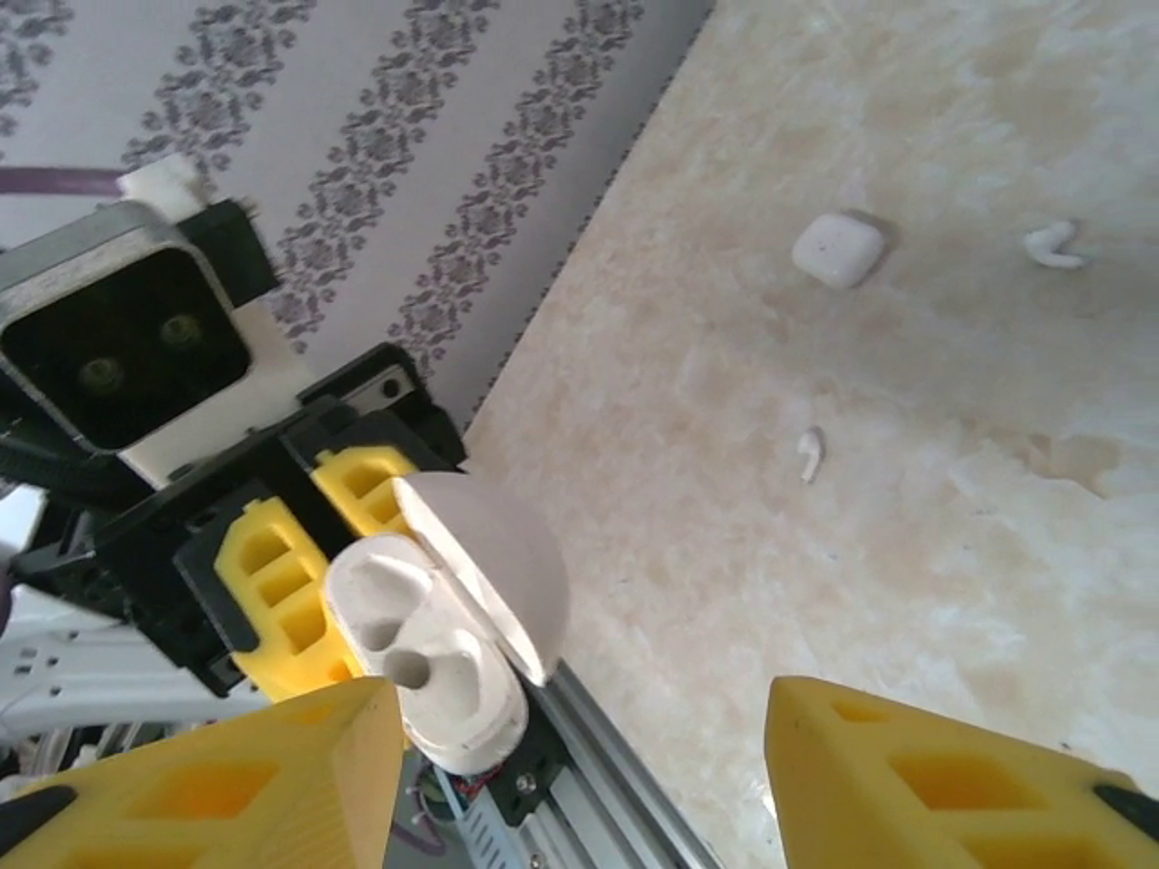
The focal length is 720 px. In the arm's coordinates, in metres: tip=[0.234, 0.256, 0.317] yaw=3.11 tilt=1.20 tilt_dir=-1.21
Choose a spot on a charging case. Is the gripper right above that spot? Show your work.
Charging case: pixel (448, 607)
Going straight down, the gripper lands at: (1140, 837)
Gap right in the image ≈ -0.036 m
Gap up in the image ≈ 0.024 m
Image right, in the arm's axes = (cos(yaw), sin(yaw)) = (cos(3.11), sin(3.11)) = (-1.000, 0.032)
Image up, in the arm's axes = (-sin(yaw), cos(yaw)) = (-0.032, -1.000)
Move = gap right × image right + gap up × image up = -0.036 × (-1.000, 0.032) + 0.024 × (-0.032, -1.000) = (0.035, -0.025) m
Target = tip + move = (0.234, 0.256) + (0.035, -0.025) = (0.269, 0.231) m
Length of the move = √(0.035² + (-0.025)²) = 0.043 m
Lined up (within 0.02 m)? 0.043 ≥ 0.02, so no
